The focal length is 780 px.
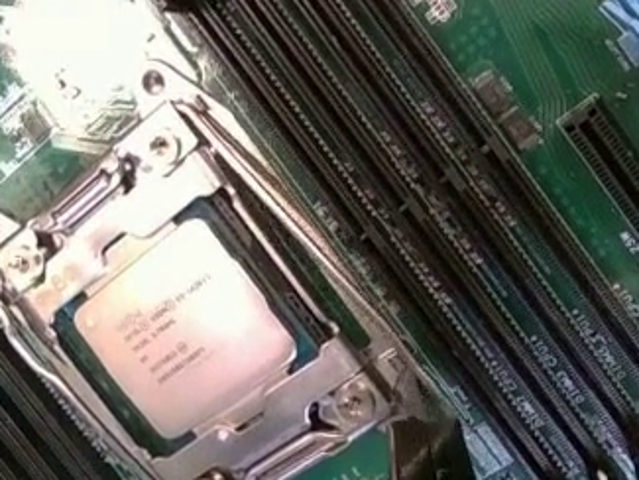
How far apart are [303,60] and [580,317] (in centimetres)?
7.7

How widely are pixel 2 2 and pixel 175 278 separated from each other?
0.07 m

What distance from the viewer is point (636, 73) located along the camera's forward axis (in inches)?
5.70

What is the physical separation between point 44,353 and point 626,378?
0.435 feet

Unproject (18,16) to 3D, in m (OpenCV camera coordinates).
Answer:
(-0.067, -0.050, 0.176)

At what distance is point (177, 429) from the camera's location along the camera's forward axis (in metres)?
0.18

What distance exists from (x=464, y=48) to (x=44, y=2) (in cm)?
9.3

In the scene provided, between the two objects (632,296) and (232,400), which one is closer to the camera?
(632,296)

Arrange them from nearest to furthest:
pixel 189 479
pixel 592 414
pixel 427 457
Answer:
1. pixel 427 457
2. pixel 592 414
3. pixel 189 479

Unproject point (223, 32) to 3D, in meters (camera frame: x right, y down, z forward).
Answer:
(-0.019, -0.042, 0.160)

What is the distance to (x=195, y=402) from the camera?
176mm

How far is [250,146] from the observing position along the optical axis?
0.17 metres

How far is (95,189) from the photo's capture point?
0.570ft

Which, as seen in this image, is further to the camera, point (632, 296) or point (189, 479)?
point (189, 479)

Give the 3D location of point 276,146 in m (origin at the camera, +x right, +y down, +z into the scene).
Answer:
(-0.009, -0.020, 0.164)

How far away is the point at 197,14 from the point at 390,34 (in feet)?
0.13

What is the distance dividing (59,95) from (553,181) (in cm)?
11.0

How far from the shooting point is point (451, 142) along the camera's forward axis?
15.3 cm

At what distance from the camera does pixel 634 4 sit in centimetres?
12.8

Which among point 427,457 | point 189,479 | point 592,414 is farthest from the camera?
point 189,479

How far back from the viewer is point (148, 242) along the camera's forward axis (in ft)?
0.56

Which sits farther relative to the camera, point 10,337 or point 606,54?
point 10,337

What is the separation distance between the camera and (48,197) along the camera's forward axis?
0.601 ft
